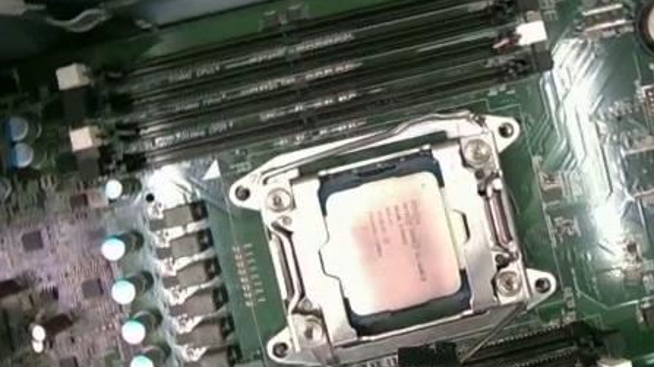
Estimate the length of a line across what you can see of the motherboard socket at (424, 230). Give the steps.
Physical size ≈ 8.3 cm
Opposite edges: (275, 267), (511, 210)
Apparent size = √((511 − 275)² + (267 − 210)²) = 243 px
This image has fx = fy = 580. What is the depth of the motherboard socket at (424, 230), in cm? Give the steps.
Distance = focal length × physical size / apparent size = 580 × 8.3 / 243 = 19.8 cm
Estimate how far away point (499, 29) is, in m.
0.200
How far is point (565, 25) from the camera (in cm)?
20.6
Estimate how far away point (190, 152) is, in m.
0.200
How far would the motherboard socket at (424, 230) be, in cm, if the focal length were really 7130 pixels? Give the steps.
Distance = focal length × physical size / apparent size = 7130 × 8.3 / 243 = 243.5 cm
